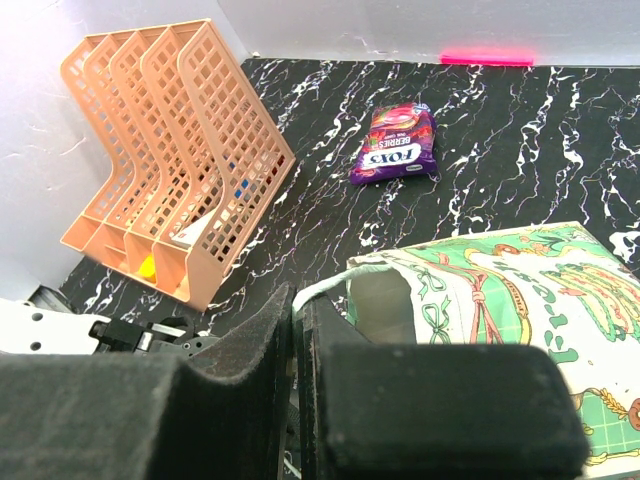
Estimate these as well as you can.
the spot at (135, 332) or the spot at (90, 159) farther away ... The spot at (90, 159)
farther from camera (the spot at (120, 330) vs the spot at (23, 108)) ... The spot at (23, 108)
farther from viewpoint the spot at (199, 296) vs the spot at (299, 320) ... The spot at (199, 296)
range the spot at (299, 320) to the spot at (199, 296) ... 52 cm
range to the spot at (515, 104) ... 60 cm
